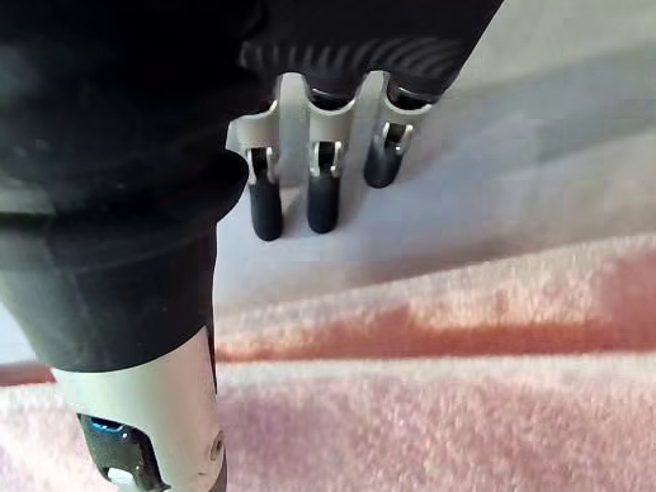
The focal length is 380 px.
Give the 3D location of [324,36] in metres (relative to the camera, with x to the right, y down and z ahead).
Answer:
(-0.001, -0.038, 0.070)

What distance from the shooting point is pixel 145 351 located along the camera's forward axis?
7.3 cm

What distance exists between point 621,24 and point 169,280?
205 mm

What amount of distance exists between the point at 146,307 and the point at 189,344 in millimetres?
15

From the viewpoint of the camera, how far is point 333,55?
7.6 cm

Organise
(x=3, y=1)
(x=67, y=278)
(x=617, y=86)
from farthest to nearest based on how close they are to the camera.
(x=617, y=86) → (x=67, y=278) → (x=3, y=1)

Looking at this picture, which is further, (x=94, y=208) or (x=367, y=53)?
(x=367, y=53)

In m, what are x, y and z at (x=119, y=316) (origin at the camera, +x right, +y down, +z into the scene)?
(-0.038, 0.013, 0.067)

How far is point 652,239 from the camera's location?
182 mm

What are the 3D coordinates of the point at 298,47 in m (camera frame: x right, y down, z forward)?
(-0.005, -0.036, 0.070)

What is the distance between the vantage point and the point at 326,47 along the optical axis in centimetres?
7.3

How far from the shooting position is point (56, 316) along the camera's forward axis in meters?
0.064

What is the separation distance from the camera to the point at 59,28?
4.0 cm

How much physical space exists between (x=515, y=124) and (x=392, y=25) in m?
0.128

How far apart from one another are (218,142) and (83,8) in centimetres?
2.6

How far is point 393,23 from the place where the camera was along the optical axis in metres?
0.071

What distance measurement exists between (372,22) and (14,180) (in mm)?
62

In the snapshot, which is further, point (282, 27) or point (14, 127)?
point (282, 27)

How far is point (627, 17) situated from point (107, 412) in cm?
23.2

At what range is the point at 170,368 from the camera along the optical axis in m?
0.078

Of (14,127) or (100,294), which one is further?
(100,294)

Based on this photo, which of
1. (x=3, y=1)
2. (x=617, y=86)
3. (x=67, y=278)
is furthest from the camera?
(x=617, y=86)

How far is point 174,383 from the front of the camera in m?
0.080
